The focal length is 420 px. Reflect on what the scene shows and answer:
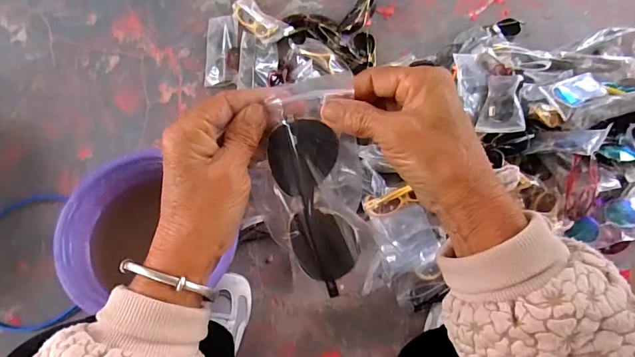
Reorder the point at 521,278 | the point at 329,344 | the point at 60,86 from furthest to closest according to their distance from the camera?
the point at 60,86, the point at 329,344, the point at 521,278

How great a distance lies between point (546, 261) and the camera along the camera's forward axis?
23.6 cm

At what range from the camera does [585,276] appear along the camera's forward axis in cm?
22.5

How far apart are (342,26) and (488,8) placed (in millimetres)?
360

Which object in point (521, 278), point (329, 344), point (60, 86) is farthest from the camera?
point (60, 86)

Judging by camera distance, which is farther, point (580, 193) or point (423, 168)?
point (580, 193)

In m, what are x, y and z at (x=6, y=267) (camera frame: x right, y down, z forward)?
(-0.581, 0.166, 0.783)

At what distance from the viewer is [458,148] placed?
239 mm

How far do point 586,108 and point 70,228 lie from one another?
0.938m

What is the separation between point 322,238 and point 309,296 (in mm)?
471

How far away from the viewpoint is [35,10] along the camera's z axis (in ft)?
3.482

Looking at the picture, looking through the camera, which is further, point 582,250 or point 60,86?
point 60,86

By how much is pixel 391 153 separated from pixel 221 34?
32.86 inches

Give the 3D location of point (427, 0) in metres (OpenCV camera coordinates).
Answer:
(0.274, -0.441, 1.042)

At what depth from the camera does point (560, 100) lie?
0.780 m

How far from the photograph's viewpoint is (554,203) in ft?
2.483

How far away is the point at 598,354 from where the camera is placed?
22.2 cm

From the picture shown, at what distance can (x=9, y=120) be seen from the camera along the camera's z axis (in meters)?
0.920

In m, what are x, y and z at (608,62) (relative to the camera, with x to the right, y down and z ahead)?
(0.606, -0.242, 0.873)

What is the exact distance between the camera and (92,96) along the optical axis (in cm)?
94.2

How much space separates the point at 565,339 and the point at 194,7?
106.4 cm

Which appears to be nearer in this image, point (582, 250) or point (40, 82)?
point (582, 250)

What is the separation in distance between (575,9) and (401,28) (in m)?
0.422
